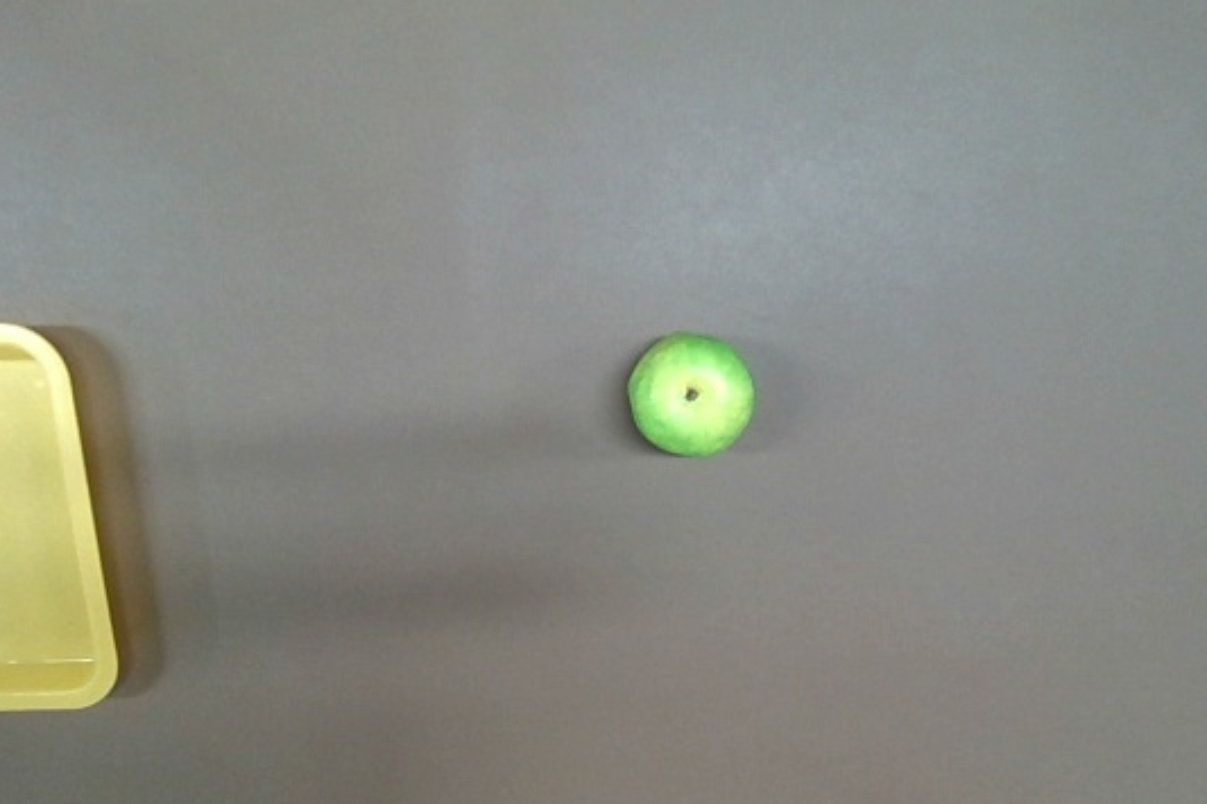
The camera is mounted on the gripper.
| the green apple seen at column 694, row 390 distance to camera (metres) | 0.526 |
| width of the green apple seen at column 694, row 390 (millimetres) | 76 |
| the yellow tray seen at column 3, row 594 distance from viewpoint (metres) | 0.618 |
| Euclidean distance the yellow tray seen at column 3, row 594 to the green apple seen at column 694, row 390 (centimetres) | 51.0 |
